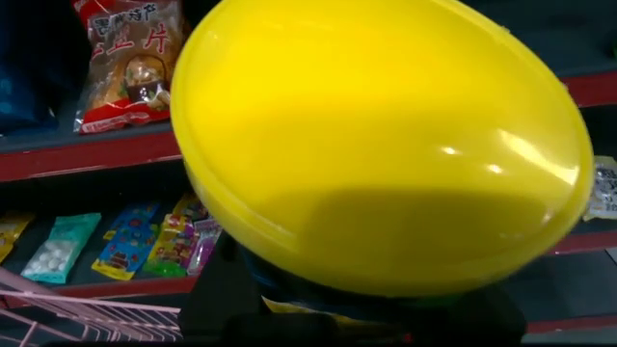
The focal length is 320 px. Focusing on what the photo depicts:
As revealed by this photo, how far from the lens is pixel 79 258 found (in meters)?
0.795

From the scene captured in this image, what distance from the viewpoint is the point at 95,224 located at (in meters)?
0.855

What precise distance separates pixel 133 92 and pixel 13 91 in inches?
7.74

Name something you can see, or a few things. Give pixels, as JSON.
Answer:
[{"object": "wide yellow lid", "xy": [387, 145]}]

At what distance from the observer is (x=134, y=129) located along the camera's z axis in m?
0.436

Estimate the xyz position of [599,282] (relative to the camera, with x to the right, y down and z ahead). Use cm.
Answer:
(92.0, 33.2, 99.7)

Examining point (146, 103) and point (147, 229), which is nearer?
point (146, 103)

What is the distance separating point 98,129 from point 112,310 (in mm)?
287

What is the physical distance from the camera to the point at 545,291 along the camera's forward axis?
1.000 meters

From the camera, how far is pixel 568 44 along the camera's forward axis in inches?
17.60

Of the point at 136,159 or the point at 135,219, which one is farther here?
the point at 135,219

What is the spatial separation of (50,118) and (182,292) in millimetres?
447

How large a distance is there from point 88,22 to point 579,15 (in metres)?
0.777

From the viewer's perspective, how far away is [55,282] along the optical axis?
2.473ft

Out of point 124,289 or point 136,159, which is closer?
point 136,159

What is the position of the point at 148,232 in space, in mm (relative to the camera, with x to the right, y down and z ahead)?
(-412, 140, 803)

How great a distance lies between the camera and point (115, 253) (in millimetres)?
752

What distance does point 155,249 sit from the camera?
0.758 metres
